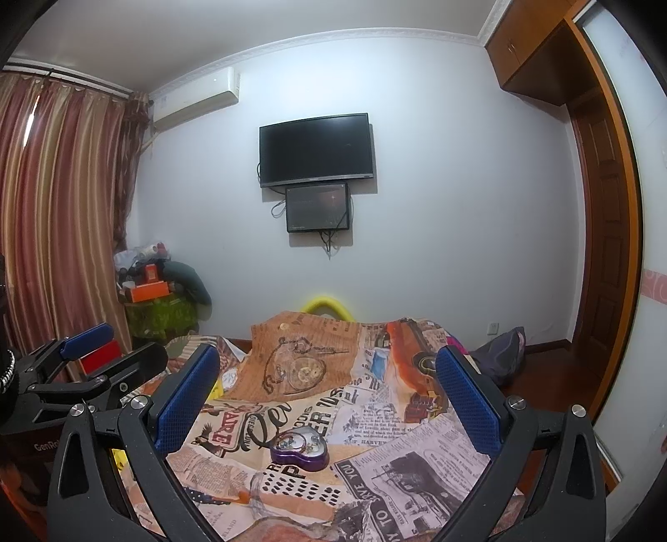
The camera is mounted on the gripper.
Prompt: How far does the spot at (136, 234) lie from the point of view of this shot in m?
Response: 1.86m

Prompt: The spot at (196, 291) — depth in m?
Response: 1.71m

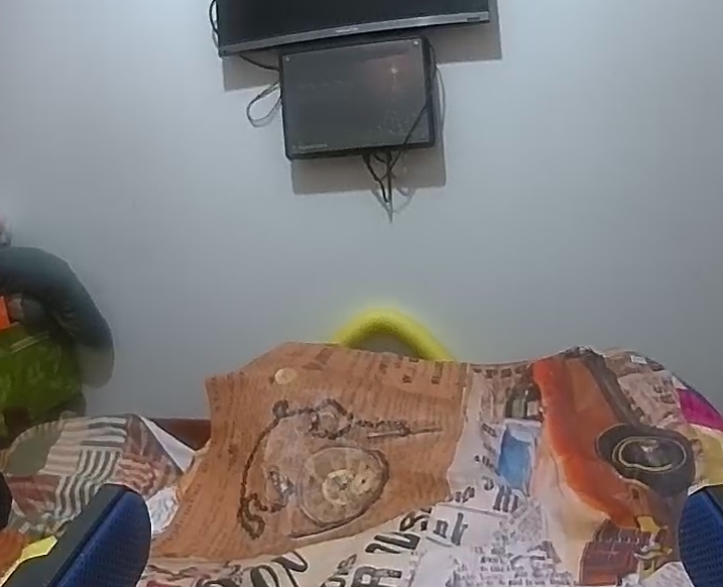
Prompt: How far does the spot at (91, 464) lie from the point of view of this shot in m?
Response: 1.16m

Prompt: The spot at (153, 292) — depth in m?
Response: 1.83m

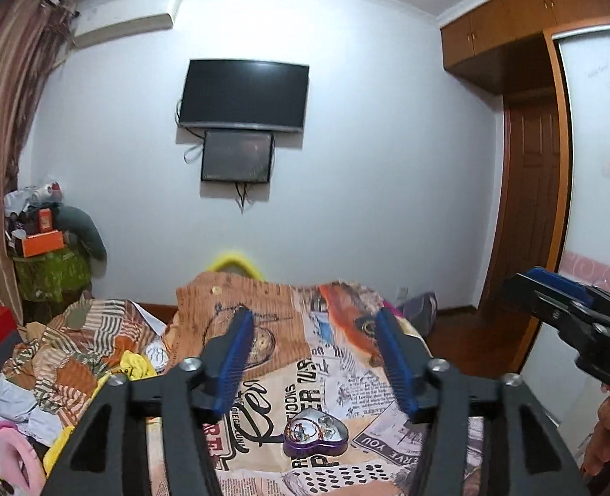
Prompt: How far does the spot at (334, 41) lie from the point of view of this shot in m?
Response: 1.34m

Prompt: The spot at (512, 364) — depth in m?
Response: 0.98m

